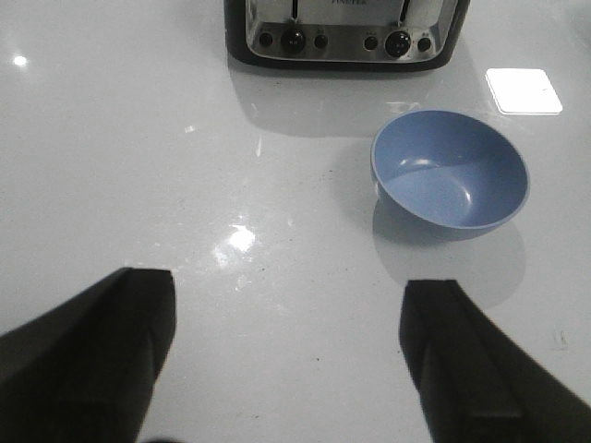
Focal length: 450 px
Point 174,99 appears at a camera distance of 0.508 m.
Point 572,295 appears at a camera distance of 0.389 m.
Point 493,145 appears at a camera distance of 0.425 m.
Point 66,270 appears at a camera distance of 0.382 m.
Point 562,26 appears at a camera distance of 0.625 m.
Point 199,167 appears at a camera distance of 0.452 m.
